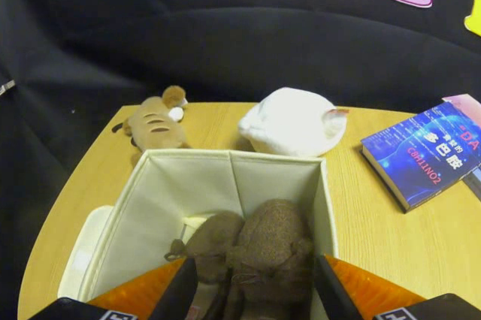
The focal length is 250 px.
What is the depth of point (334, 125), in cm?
37.2
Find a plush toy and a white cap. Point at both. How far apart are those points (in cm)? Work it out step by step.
Plush toy: pixel (152, 122), depth ~ 45.5 cm
White cap: pixel (291, 122), depth ~ 36.5 cm
Offset across the image ~ 26.4 cm
Depth offset = 45.5 - 36.5 = 9.0 cm
Straight-line distance = sqrt(offset across the image**2 + depth offset**2) = sqrt(26.4**2 + 9.0**2) = 27.9 cm
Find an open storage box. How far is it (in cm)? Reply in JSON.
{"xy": [164, 185], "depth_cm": 26.9}
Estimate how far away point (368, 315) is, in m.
0.075
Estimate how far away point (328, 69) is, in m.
0.557
